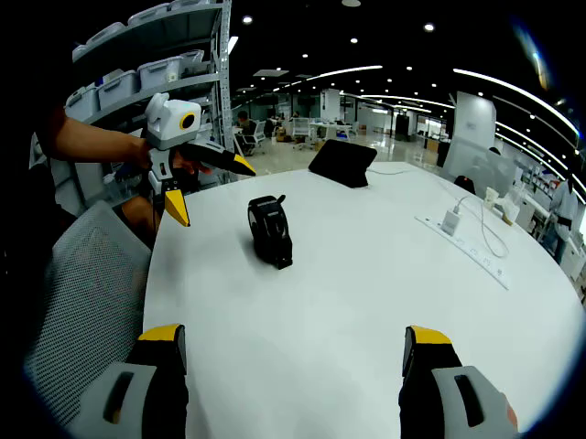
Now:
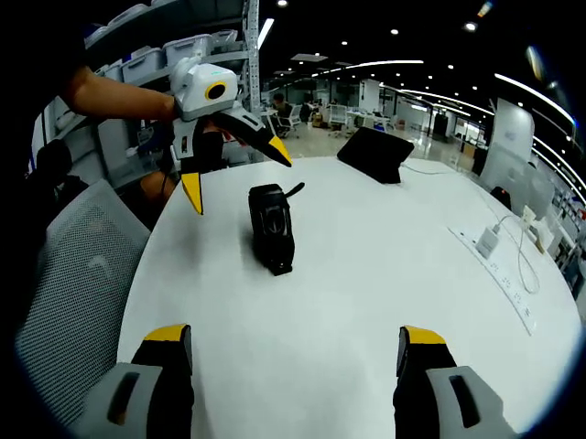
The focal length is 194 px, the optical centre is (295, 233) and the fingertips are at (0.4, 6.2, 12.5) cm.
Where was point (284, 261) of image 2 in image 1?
[285, 256]
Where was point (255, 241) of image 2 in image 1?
[256, 245]
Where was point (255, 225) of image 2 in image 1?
[255, 231]
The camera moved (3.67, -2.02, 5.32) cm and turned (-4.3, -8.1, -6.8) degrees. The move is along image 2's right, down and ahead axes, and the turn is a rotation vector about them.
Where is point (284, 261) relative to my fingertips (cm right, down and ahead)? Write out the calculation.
Same point in image 1: (285, 256)
Lens distortion: small
With the camera's turn undone = (285, 256) rotated by (4.3, 8.1, 6.8) degrees = (311, 242)
Shift in x = 311 - 284 = 27 px
Pixels from centre = 311 - 295 = 16 px
Depth = (focal length * move right - pixels from centre * move ahead) / shift = (194 * 3.67 - 16 * 5.32) / 27 = (711.98 - 85.12) / 27 = 626.86 / 27 = 23.2 cm
Right of the camera = (x - centre x) * depth / focal length = (284 - 295) * 23.2 / 194 = -1.3 cm
Down from the camera = (y - centre y) * depth / focal length = (261 - 233) * 23.2 / 194 = 3.3 cm
From the fingertips = (right, down, depth) - fingertips = (-1.3, 3.3, 23.2) - (0.4, 6.2, 12.5) = (-1.7, -2.9, 10.7) cm
Between the fingers? no
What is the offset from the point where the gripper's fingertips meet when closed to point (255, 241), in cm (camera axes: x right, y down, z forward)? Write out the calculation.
Same point in image 1: (256, 245)
Lens distortion: small
With the camera's turn undone = (256, 245) rotated by (4.3, 8.1, 6.8) degrees = (284, 227)
Shift in x = 284 - 255 = 29 px
Pixels from centre = 284 - 295 = -11 px
Depth = (focal length * move right - pixels from centre * move ahead) / shift = (194 * 3.67 - (-11) * 5.32) / 29 = (711.98 - (-58.52)) / 29 = 770.5 / 29 = 26.6 cm
Right of the camera = (x - centre x) * depth / focal length = (255 - 295) * 26.6 / 194 = -5.5 cm
Down from the camera = (y - centre y) * depth / focal length = (241 - 233) * 26.6 / 194 = 1.1 cm
From the fingertips = (right, down, depth) - fingertips = (-5.5, 1.1, 26.6) - (0.4, 6.2, 12.5) = (-5.9, -5.1, 14.1) cm
Between the fingers? no
